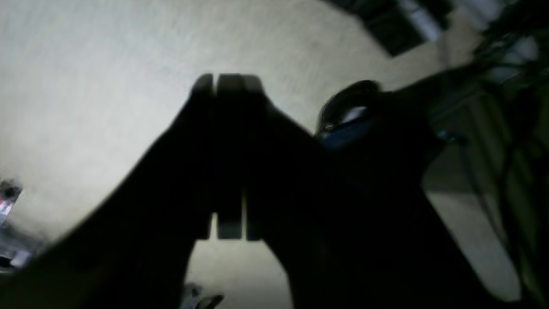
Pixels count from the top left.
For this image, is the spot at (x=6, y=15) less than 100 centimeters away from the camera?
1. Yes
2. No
1

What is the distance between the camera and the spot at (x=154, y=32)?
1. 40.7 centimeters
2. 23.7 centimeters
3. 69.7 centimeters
3

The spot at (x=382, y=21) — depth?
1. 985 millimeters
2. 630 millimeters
2

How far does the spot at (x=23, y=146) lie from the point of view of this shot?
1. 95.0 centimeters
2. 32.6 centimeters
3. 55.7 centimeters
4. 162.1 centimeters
1

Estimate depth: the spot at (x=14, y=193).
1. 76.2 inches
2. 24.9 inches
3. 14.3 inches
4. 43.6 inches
4

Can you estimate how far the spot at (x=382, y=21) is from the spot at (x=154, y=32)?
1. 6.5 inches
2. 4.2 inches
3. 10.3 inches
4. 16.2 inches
4

